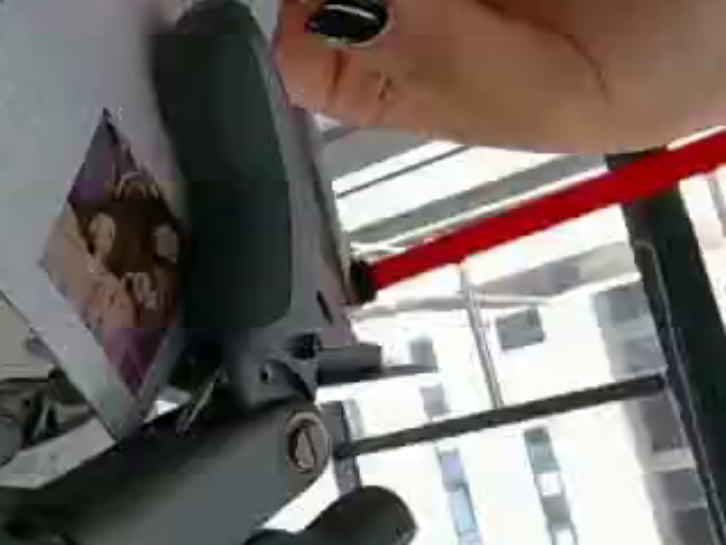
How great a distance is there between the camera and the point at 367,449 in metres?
4.236

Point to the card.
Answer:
[74,83]

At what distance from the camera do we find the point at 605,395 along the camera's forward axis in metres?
3.677

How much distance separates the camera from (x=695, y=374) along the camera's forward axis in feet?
10.808

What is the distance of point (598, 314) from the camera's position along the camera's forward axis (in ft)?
12.541

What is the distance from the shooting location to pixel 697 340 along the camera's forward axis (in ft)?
10.922

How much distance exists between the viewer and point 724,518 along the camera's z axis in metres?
3.162

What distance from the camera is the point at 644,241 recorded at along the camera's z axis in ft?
11.410
